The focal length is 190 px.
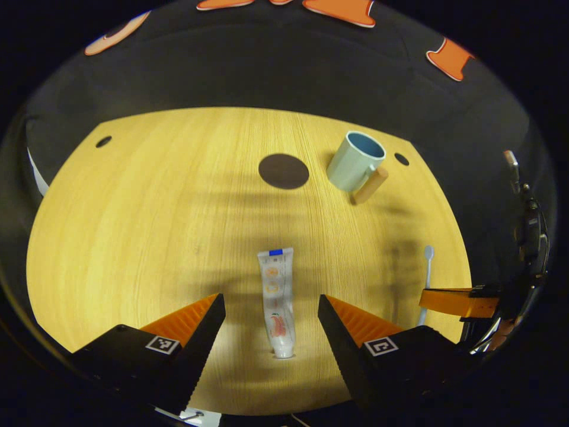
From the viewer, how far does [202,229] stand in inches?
9.15

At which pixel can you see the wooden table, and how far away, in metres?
(143, 237), 0.204 metres

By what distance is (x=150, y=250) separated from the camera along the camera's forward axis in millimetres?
199

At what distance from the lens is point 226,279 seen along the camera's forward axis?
0.205 metres

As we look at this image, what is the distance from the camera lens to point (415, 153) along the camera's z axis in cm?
50.6

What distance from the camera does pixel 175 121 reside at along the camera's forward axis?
35.4cm

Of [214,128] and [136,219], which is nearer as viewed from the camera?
[136,219]

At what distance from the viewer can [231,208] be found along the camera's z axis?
258mm

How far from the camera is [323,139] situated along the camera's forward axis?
0.405 meters

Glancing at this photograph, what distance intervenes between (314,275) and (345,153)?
0.686 ft

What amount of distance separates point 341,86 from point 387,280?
0.480 metres

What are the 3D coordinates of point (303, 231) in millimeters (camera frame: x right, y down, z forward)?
(26, 28, 261)

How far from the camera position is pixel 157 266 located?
0.191 m

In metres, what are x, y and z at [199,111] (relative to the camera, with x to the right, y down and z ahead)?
(-0.215, -0.303, 0.391)

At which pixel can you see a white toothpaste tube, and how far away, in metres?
[276, 302], 0.198 metres

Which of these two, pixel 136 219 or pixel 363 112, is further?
pixel 363 112

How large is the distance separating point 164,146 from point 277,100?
0.999ft

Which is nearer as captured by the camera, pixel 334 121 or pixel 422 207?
pixel 422 207

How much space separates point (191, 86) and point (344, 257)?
538mm
